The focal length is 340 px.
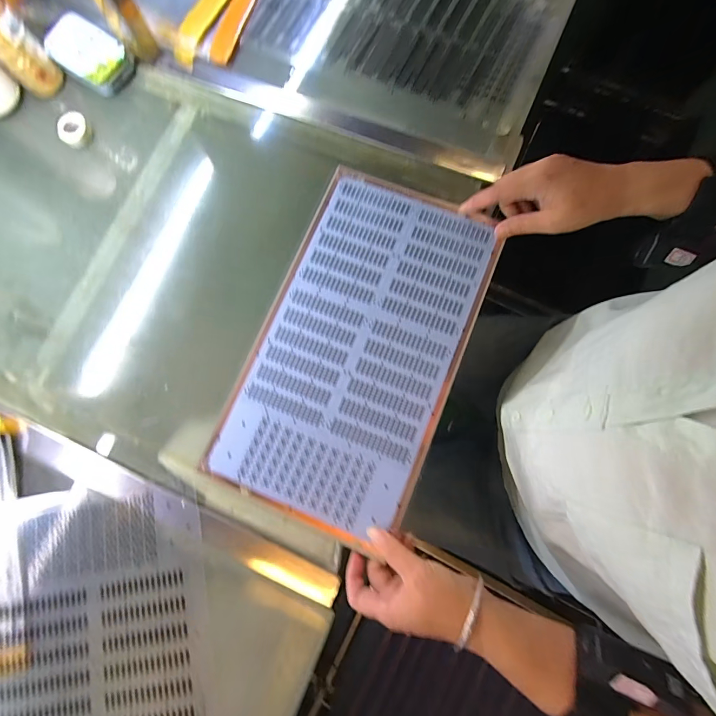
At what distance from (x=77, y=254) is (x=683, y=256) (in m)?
0.68

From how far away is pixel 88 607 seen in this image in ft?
1.13

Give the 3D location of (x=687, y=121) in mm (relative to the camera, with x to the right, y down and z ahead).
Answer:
(1053, -754, 1102)

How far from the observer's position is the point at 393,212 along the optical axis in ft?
1.37

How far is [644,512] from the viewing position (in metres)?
0.19

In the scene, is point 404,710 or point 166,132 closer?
point 166,132

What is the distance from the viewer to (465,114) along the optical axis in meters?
0.44

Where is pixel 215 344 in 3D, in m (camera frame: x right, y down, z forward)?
(-0.172, -0.017, 0.416)

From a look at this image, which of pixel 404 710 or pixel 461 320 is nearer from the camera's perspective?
pixel 461 320

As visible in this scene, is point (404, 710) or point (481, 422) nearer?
point (481, 422)

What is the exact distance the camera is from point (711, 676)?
161 mm

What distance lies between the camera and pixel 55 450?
0.38 metres

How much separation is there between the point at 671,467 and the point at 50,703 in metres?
0.56

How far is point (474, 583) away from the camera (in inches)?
12.38

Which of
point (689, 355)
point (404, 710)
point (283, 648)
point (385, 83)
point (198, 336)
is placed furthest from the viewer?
point (404, 710)

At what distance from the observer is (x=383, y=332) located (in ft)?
1.28

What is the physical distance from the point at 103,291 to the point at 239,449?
0.835 ft

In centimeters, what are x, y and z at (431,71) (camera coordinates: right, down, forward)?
(9.7, -37.6, 45.2)

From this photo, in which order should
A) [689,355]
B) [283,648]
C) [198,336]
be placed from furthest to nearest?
[198,336], [283,648], [689,355]

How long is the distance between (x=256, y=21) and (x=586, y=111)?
1134 millimetres

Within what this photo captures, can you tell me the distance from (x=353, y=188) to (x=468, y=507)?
0.44m

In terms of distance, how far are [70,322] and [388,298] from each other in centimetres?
38.0

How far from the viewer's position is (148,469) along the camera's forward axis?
1.225 ft
